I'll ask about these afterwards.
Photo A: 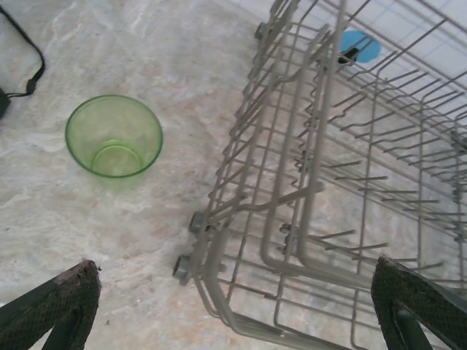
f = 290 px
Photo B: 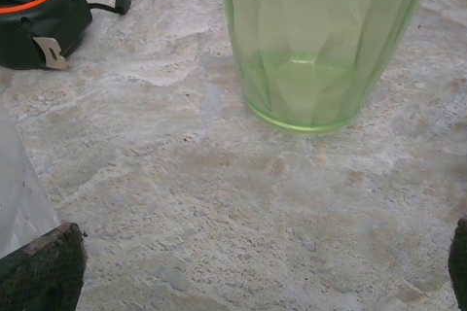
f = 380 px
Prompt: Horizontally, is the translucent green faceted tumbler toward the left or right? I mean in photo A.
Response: left

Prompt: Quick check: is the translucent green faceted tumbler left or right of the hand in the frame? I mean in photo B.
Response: right

